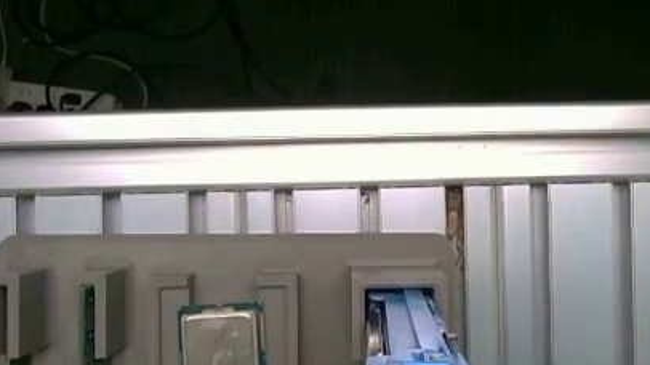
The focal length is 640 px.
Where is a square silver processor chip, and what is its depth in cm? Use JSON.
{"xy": [223, 352], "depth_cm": 27.3}
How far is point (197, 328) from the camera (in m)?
0.272
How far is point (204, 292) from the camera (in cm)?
28.1
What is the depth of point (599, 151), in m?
0.302
